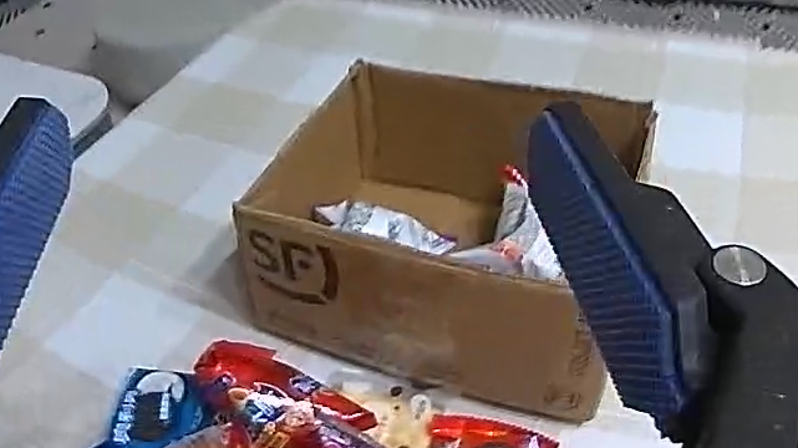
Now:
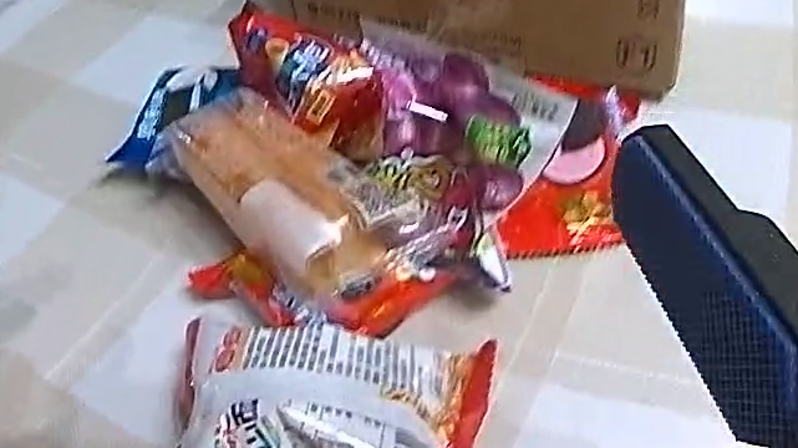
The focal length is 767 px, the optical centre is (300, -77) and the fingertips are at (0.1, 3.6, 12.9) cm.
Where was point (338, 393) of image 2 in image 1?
out of view
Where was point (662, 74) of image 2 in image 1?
[584, 411]
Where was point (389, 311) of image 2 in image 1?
out of view
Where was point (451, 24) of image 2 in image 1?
[398, 356]
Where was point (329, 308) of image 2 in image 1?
out of view
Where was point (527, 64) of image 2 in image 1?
[464, 388]
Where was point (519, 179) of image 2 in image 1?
out of view
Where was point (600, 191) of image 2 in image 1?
out of view
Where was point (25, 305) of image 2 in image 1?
out of view
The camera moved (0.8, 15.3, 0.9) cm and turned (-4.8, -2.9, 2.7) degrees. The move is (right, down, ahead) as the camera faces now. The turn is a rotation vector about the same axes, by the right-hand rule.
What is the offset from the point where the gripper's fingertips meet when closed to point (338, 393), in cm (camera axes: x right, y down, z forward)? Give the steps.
In image 1: out of view, so can't triangulate
Depth ≈ 18.8 cm
Right of the camera ≈ 1.1 cm
Down from the camera ≈ 13.3 cm
Offset = (right, down, depth) - fingertips = (1.1, 13.3, 18.8) - (0.1, 3.6, 12.9) = (1.0, 9.7, 5.9) cm
Between the fingers? no
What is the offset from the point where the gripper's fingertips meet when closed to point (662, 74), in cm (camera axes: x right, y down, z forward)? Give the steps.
In image 1: (584, 411)
Lens distortion: too large to triangulate
Depth ≈ 32.9 cm
Right of the camera ≈ 17.2 cm
Down from the camera ≈ 7.1 cm
Offset = (right, down, depth) - fingertips = (17.2, 7.1, 32.9) - (0.1, 3.6, 12.9) = (17.1, 3.5, 20.0) cm
Between the fingers? no
